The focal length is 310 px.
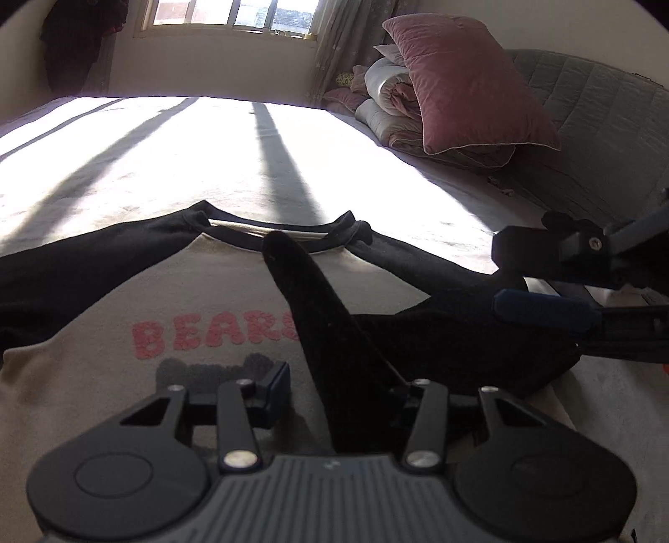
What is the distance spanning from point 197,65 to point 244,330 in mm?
2409

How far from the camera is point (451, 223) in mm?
435

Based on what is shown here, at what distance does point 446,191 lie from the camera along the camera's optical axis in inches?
22.64

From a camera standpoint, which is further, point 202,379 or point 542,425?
point 202,379

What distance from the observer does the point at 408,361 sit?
181 mm

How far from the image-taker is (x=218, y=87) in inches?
71.00

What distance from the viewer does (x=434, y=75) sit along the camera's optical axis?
0.66 m

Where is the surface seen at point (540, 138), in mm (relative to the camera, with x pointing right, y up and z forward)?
(556, 417, 617)

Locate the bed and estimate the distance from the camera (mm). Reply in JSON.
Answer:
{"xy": [166, 159], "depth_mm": 388}

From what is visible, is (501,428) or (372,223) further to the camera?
(372,223)

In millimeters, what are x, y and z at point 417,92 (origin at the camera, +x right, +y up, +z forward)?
(237, 564, 719)

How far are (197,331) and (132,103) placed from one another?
1185 mm

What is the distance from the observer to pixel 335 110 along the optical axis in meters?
1.73

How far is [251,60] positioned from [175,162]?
6.748 feet

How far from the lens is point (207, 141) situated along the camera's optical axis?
49.9 centimetres

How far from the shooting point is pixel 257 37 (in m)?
1.64

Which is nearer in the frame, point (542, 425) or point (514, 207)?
point (542, 425)

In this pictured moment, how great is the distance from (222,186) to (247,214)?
78 mm
